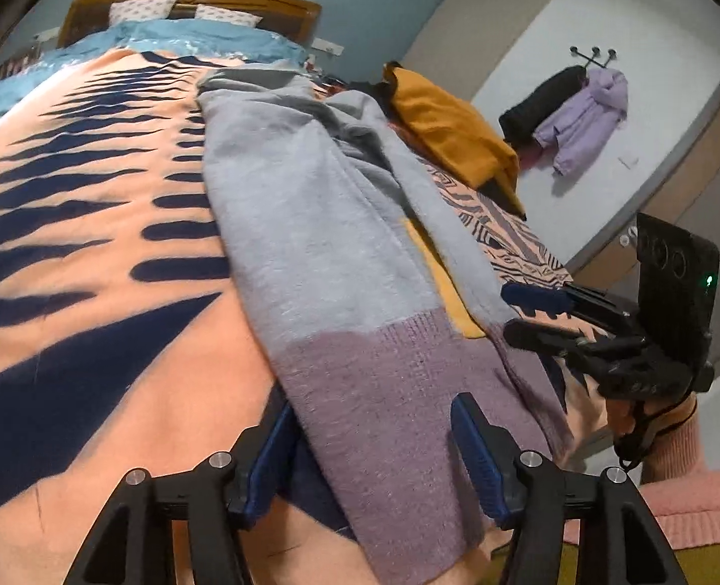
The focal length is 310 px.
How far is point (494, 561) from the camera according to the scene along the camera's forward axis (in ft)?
0.317

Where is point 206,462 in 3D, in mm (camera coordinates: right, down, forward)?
(-43, 46, 69)

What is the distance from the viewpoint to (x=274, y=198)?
0.173m

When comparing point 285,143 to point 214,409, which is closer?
point 214,409

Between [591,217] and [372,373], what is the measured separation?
157.1 centimetres

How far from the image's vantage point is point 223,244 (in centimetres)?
15.9

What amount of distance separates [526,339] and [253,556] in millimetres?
173

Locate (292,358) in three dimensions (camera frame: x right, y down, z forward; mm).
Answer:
(-26, 25, 116)

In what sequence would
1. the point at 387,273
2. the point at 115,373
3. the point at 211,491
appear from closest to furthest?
the point at 211,491, the point at 115,373, the point at 387,273

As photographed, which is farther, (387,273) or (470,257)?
(470,257)

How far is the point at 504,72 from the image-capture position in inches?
54.88

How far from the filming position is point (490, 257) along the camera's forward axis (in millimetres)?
333

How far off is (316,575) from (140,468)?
2.84 inches

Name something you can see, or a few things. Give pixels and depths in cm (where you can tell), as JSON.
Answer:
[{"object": "mauve hem", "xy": [374, 368], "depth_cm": 12.6}, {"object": "pink sleeve", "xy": [676, 433]}, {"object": "wooden headboard", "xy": [192, 1]}, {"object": "door", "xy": [716, 192]}, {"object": "mustard garment", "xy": [450, 126], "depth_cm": 47.3}, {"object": "long grey-blue sweater", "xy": [299, 207], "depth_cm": 17.4}]

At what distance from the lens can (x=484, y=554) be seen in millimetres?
99

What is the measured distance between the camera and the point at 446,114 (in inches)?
18.56

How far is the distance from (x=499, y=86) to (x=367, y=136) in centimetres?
180.6

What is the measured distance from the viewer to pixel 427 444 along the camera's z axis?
0.115 metres
